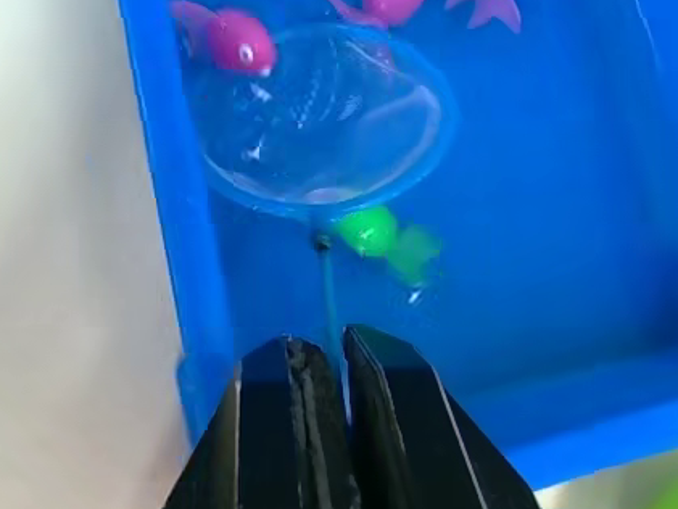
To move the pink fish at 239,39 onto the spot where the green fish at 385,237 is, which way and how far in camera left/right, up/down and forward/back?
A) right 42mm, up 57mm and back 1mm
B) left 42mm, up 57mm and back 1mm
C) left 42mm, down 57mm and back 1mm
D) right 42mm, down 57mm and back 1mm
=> D
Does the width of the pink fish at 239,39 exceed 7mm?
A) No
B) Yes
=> B
